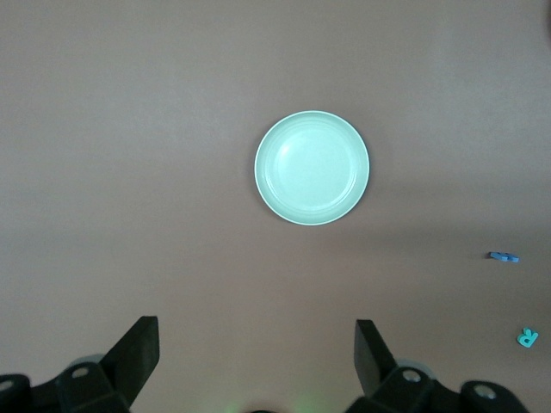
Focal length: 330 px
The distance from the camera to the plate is 23.6 inches.
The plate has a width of 7.8 inches.
